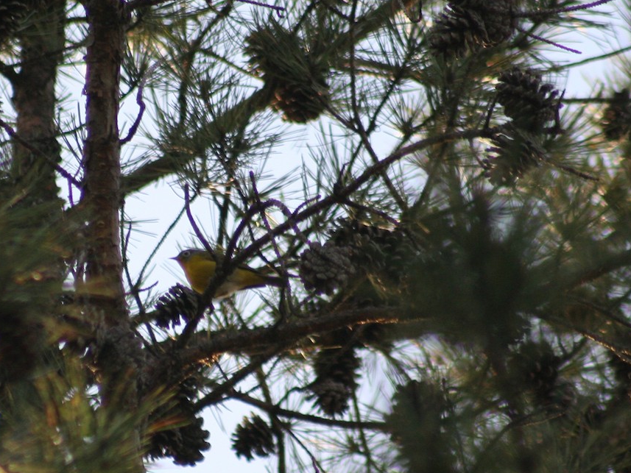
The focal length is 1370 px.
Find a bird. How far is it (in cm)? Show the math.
Position in the image: (231, 281)
Edges: (172, 258), (282, 287)
Apparent size = sqrt((282 - 172)**2 + (287 - 258)**2) = 114 px
True size ~ 12.2 cm
Distance = focal length * true size / apparent size = 1370 * 12.2 / 114 = 146.6 cm
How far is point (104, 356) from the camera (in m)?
0.901
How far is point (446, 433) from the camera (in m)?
0.703
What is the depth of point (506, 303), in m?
0.652
